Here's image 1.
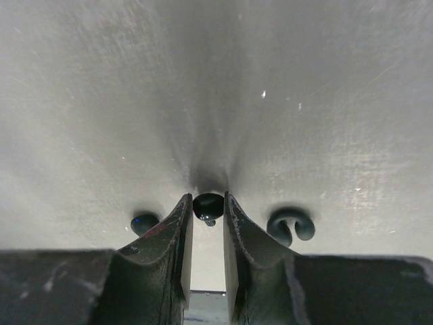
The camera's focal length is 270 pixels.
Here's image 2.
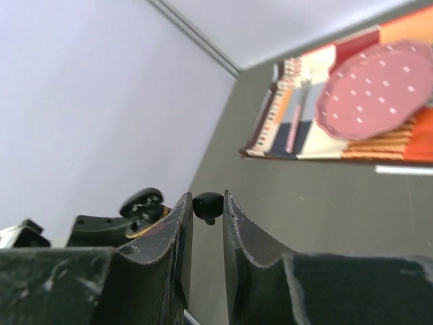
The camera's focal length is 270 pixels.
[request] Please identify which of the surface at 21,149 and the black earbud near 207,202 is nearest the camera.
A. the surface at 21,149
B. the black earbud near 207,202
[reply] B
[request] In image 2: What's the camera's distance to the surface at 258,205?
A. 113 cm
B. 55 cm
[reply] B
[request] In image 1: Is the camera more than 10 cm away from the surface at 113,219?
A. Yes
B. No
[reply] A
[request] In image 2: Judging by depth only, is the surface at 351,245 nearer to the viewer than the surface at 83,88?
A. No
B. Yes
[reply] B
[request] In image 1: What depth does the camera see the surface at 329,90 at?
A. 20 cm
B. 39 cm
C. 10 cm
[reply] C
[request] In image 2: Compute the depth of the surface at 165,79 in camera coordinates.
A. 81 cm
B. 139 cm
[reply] A
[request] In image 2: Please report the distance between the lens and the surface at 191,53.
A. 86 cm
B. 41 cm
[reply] A
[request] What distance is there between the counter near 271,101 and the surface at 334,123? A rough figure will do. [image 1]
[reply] 3 cm
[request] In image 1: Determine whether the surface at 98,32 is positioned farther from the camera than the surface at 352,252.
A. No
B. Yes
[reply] A
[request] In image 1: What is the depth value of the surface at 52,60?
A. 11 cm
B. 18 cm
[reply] A
